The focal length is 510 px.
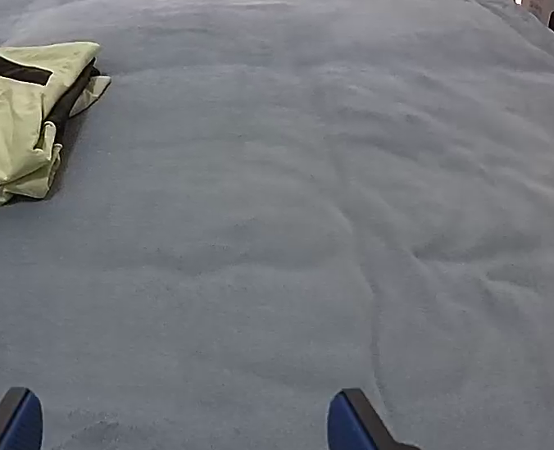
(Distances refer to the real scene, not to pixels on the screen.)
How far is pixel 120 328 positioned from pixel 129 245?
0.08 metres

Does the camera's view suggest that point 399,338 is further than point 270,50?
No

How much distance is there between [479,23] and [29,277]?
2.402 feet

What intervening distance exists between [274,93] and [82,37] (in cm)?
34.8

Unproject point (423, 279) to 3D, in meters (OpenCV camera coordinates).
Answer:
(0.110, 0.039, 0.365)

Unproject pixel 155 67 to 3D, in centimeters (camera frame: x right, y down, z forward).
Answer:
(-14.9, -20.3, 60.6)

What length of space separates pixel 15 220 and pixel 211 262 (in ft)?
0.63

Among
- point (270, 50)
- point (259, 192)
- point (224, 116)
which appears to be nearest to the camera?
point (259, 192)

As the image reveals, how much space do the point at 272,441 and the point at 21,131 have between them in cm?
40.5

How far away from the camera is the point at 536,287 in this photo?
356 mm

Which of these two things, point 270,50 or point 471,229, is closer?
point 471,229

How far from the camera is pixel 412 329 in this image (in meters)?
0.33

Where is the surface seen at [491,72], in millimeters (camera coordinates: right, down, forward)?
(289, -201, 602)

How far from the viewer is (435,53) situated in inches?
24.86

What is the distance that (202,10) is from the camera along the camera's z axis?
72.7cm

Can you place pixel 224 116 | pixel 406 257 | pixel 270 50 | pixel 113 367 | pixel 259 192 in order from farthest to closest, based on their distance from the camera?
1. pixel 270 50
2. pixel 224 116
3. pixel 259 192
4. pixel 406 257
5. pixel 113 367

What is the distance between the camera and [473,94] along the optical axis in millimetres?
558

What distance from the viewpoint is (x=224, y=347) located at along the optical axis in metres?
0.33

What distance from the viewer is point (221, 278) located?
1.208 feet

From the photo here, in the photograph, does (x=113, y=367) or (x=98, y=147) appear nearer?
(x=113, y=367)

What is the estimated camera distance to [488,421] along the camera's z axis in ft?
0.90

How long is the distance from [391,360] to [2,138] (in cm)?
43.5

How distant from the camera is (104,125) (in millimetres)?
514
